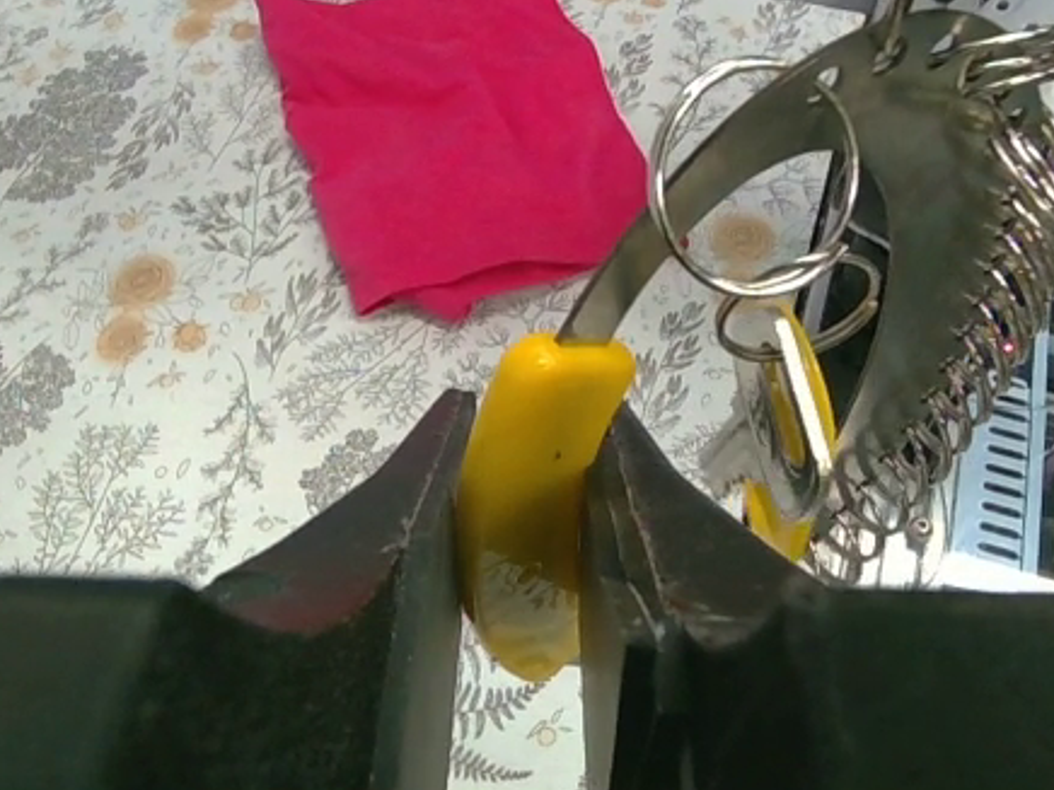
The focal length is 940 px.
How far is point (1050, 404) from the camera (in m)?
0.501
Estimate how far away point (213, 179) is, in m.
0.601
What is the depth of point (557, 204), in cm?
54.2
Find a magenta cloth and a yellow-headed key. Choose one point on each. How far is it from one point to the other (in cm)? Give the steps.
Magenta cloth: at (477, 165), depth ≈ 55.9 cm
Yellow-headed key: at (552, 404), depth ≈ 10.6 cm
Difference across the image ≈ 9.9 cm
Depth difference = 55.9 - 10.6 = 45.3 cm
Distance = √(difference across the image² + depth difference²) = √(9.9² + 45.3²) = 46.4 cm
